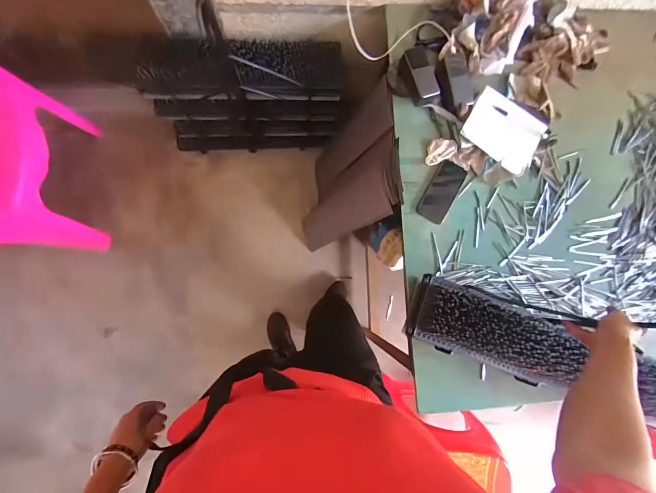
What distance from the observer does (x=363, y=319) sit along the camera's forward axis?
1.33 metres

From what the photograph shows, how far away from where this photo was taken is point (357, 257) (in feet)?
4.44

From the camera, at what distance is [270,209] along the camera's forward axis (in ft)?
4.42

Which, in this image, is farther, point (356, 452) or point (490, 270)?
point (490, 270)

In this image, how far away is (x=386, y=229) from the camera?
37.87 inches

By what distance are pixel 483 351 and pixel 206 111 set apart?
3.688ft

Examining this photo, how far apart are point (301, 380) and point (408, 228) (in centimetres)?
48.6

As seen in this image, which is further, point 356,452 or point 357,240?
point 357,240

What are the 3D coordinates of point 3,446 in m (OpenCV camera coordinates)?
(-1.524, 0.937, 1.448)

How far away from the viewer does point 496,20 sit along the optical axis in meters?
0.82

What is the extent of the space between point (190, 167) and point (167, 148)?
0.11 m

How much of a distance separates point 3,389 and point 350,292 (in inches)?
67.60

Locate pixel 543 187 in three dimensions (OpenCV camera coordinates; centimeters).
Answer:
(58.6, -15.9, 83.3)

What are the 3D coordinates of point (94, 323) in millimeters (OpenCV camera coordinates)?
(-974, 319, 1285)

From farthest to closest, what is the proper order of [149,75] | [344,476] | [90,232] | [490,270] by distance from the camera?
[90,232], [149,75], [490,270], [344,476]

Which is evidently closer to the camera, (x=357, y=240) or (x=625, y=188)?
(x=625, y=188)

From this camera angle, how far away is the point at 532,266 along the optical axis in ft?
2.64

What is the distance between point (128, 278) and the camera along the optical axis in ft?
4.16

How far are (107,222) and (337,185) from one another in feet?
3.06

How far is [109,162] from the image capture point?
122.9 centimetres

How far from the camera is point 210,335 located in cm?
128.7

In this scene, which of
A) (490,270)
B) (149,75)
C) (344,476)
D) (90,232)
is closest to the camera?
(344,476)

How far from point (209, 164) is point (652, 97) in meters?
1.54
